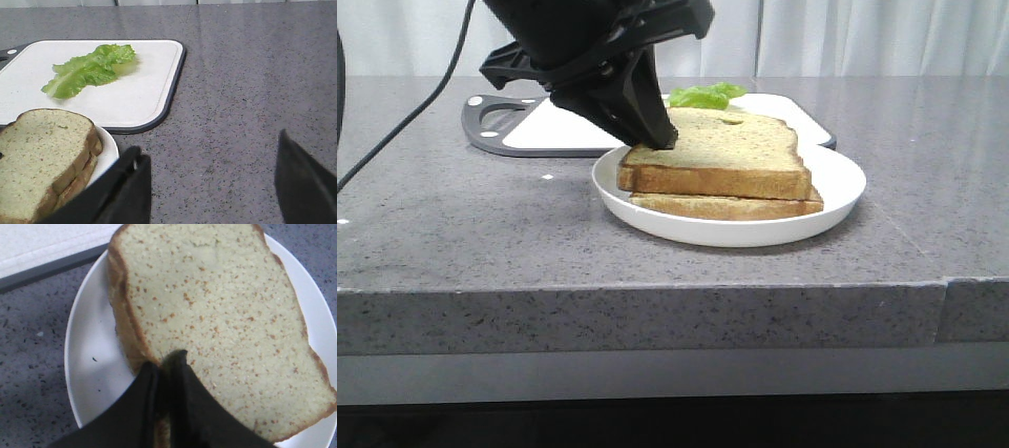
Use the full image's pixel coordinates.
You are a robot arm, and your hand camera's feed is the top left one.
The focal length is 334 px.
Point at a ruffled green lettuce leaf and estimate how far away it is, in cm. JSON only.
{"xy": [90, 68], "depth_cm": 52.9}
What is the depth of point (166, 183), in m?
0.364
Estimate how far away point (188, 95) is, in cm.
49.3
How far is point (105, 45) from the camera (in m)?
0.597
